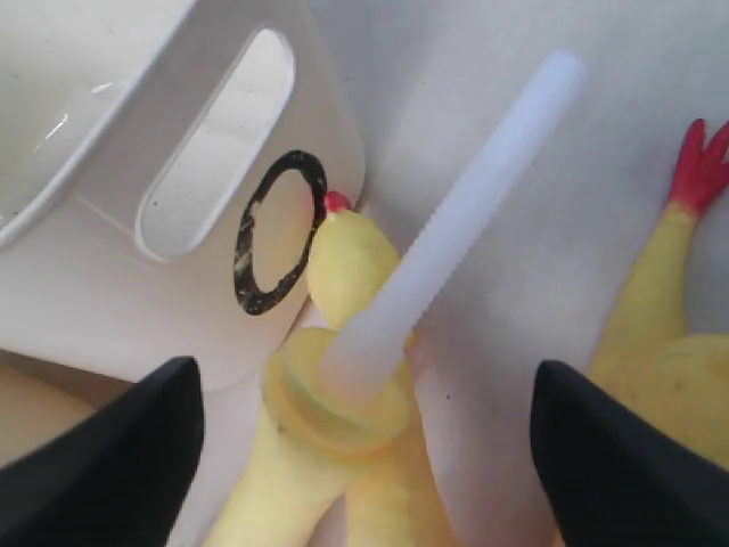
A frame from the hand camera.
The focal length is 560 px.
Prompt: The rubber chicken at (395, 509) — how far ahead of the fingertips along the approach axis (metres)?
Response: I'd say 0.011 metres.

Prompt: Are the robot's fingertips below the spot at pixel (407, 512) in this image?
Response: No.

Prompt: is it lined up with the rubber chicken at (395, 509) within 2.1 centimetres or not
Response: No

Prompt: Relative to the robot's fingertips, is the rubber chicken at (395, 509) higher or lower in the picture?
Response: The rubber chicken at (395, 509) is lower in the picture.

